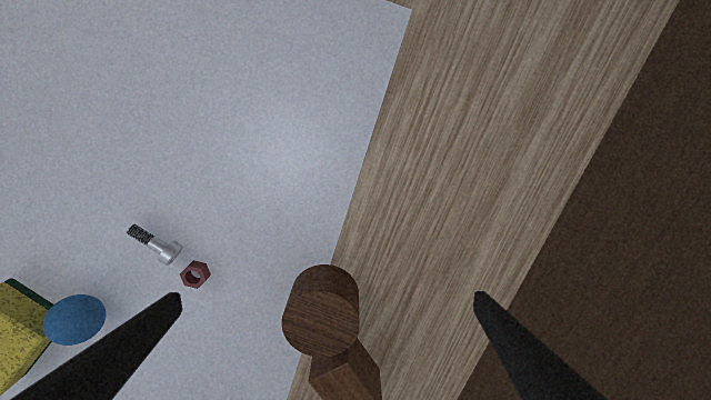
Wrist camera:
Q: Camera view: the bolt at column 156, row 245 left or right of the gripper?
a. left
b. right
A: a.
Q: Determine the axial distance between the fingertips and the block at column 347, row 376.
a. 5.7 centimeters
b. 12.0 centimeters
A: b.
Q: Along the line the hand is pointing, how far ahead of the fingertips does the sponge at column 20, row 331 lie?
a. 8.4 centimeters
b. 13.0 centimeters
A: b.
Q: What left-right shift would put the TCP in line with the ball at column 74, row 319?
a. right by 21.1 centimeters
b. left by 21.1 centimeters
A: b.
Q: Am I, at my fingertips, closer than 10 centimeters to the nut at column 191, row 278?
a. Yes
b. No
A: b.
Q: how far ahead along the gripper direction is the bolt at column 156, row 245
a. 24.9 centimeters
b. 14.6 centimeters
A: b.
